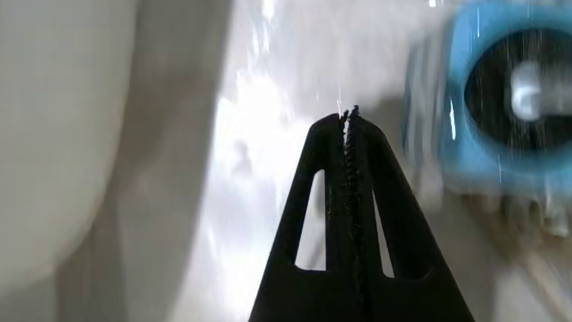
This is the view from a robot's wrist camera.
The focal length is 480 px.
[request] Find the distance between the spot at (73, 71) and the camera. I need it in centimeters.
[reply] 35.7
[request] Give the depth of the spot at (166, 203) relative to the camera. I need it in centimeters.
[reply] 43.5
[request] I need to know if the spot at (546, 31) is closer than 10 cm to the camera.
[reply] no
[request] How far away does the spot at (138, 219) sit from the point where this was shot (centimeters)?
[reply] 43.9
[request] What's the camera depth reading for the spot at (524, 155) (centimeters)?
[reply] 24.4
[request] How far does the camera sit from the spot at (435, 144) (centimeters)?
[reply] 26.4
